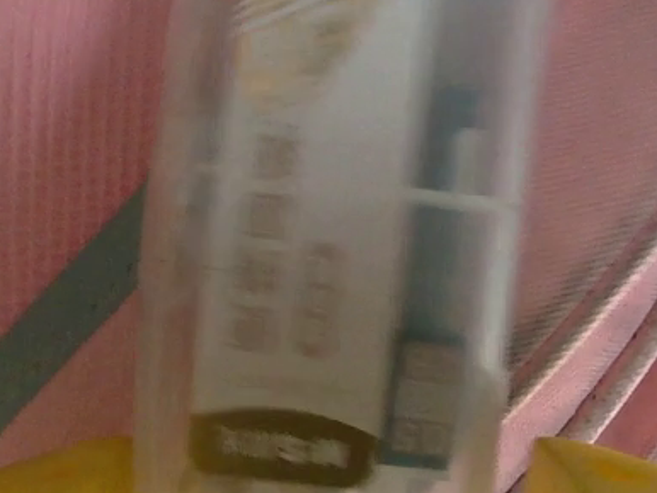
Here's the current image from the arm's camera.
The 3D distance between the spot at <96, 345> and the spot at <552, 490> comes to 7 cm.
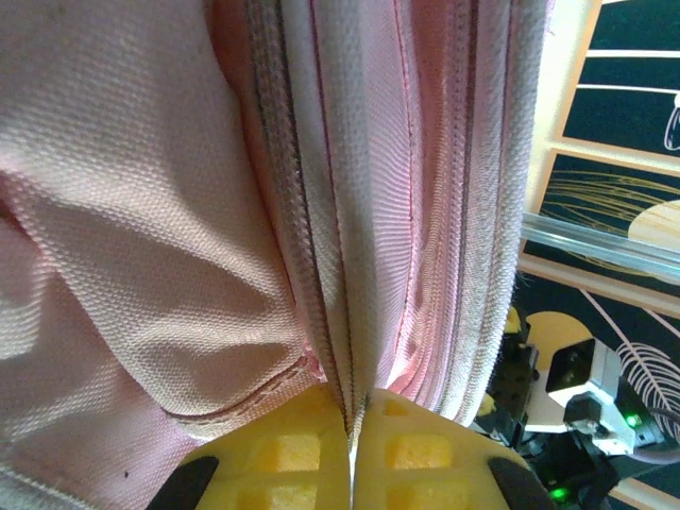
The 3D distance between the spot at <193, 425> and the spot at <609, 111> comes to 72 cm.
